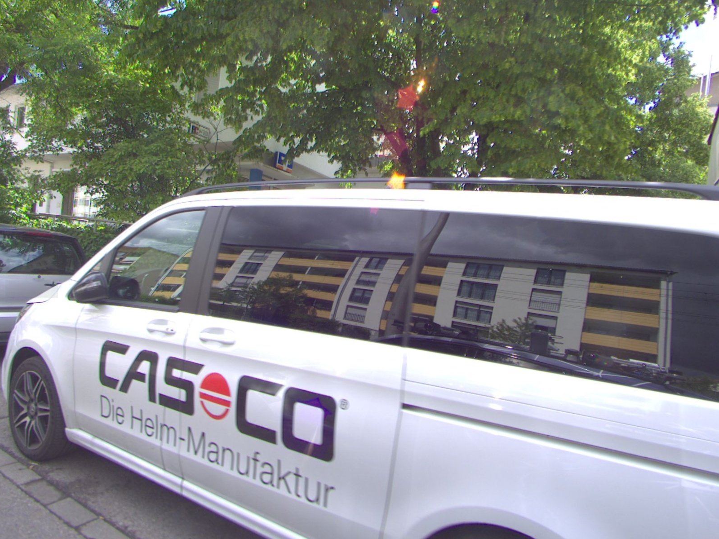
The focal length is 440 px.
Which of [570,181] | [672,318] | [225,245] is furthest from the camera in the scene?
[225,245]

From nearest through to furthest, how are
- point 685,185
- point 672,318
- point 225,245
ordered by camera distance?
point 672,318 < point 685,185 < point 225,245

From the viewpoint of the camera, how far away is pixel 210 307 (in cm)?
227

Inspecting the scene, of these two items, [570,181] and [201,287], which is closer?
[570,181]

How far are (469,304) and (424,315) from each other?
170 millimetres

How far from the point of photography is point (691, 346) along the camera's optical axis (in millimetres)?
1325

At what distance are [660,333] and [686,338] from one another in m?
0.07

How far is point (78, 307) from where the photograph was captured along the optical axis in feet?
9.25

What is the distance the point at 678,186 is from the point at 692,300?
1.21 feet

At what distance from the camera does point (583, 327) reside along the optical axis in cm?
144

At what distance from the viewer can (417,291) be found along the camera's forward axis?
1.74 m

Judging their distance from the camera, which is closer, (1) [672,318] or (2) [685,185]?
(1) [672,318]

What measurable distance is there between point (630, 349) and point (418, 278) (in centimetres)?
70

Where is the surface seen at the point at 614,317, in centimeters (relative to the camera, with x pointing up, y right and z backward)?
(-14, 79, -139)

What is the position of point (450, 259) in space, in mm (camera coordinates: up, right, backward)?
(35, 343, -1697)

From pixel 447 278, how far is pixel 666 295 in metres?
0.67

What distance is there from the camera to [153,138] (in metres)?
7.52

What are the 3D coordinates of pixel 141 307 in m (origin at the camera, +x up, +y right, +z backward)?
(-0.21, -1.25, -2.51)

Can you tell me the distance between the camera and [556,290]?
147 centimetres

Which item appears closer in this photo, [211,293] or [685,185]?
[685,185]

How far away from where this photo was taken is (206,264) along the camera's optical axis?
2284 millimetres

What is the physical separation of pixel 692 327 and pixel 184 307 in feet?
6.98

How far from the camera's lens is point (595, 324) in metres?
1.43
